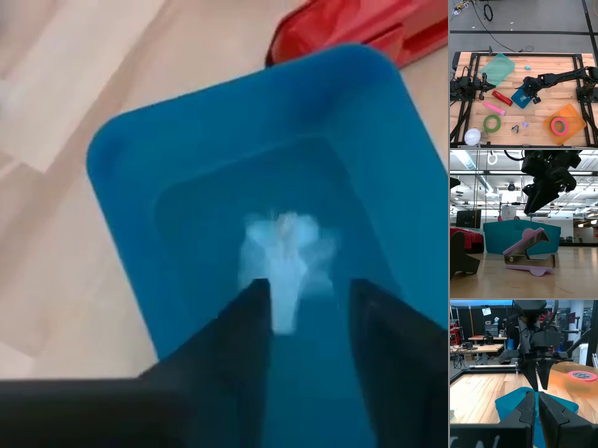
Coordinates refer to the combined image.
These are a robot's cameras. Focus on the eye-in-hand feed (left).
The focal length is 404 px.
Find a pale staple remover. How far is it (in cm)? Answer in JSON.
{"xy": [284, 259], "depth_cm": 20.8}
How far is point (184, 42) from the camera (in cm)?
22.8
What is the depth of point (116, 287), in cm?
19.7
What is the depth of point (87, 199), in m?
0.204
